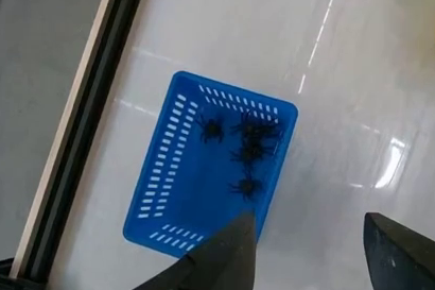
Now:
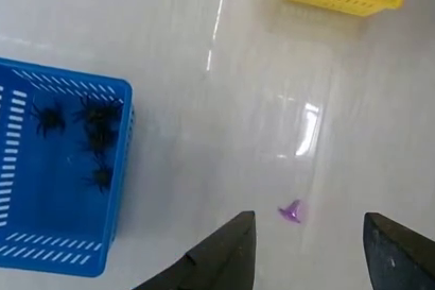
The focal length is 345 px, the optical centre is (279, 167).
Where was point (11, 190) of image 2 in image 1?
[171, 186]
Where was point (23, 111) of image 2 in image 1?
[193, 119]
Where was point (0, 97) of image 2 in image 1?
[182, 106]
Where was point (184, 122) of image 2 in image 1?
[326, 147]
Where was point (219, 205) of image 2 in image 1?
[347, 231]
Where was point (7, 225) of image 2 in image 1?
[163, 216]
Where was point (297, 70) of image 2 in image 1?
out of view
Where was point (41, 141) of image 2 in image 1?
[202, 147]
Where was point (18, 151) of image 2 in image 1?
[182, 153]
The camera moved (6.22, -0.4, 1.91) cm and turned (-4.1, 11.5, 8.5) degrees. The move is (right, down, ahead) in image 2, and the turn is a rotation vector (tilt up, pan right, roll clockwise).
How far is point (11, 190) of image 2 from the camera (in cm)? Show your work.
Match in image 1: (171, 186)
Lens distortion: too large to triangulate
Estimated depth ~ 29.5 cm
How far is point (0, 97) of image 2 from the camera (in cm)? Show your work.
Match in image 1: (182, 106)
Lens distortion: too large to triangulate
Estimated depth ~ 27.0 cm
